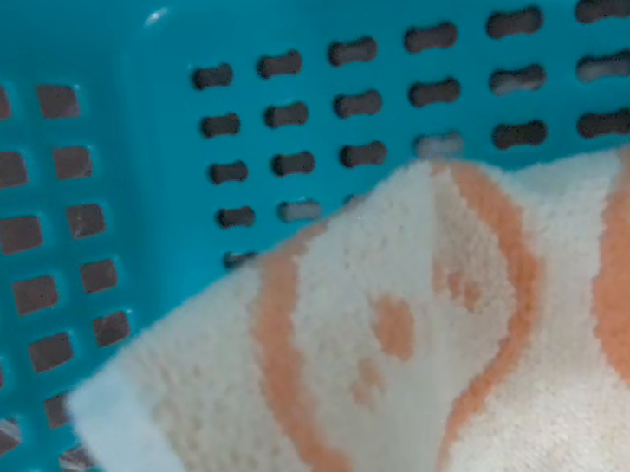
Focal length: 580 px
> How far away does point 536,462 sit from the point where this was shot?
88 millimetres
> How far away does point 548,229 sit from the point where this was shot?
83 millimetres
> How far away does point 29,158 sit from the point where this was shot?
124 millimetres
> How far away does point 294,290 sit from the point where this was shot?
69 millimetres
